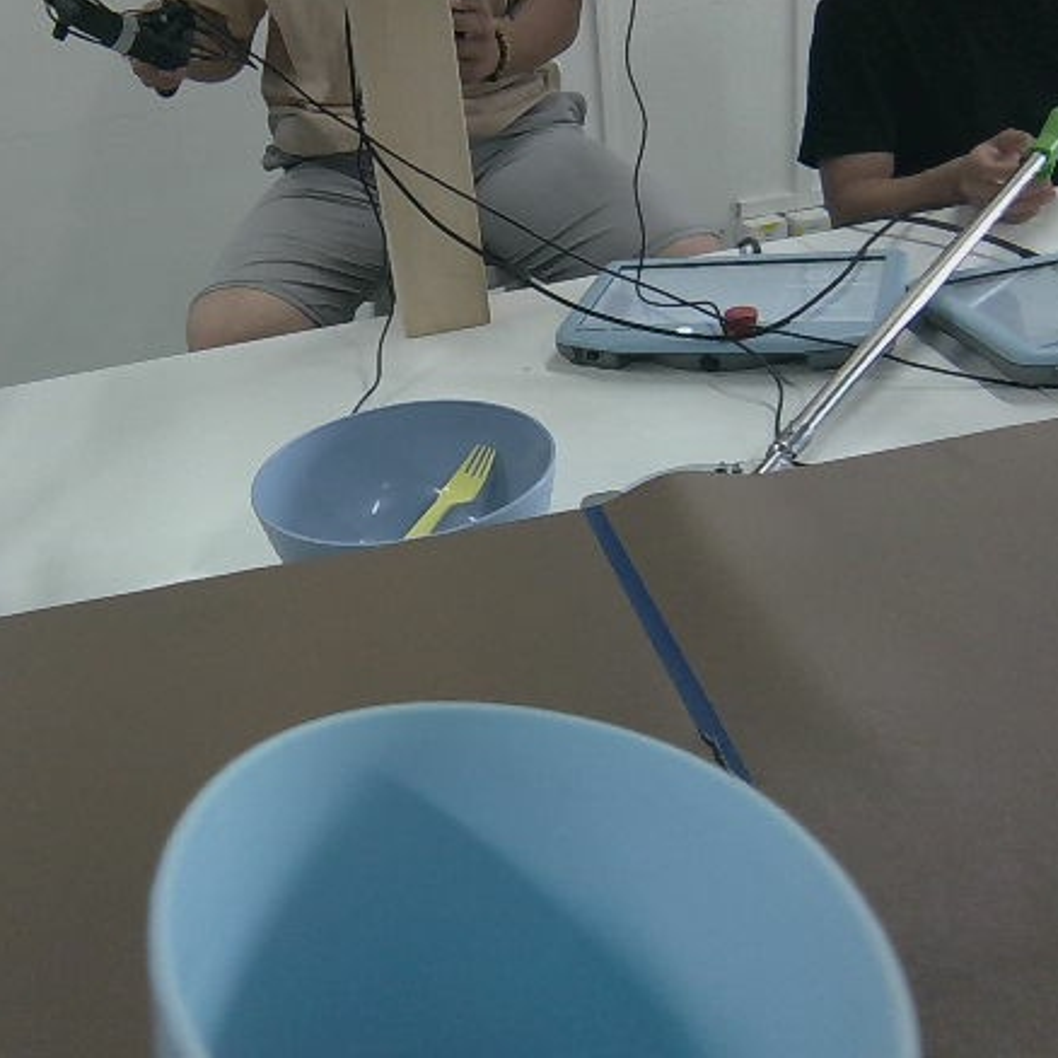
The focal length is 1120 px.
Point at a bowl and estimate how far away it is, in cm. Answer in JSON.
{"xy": [356, 479], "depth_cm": 78.1}
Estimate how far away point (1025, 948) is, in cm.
34.3
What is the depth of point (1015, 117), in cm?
148.2
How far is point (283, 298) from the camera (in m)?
1.329
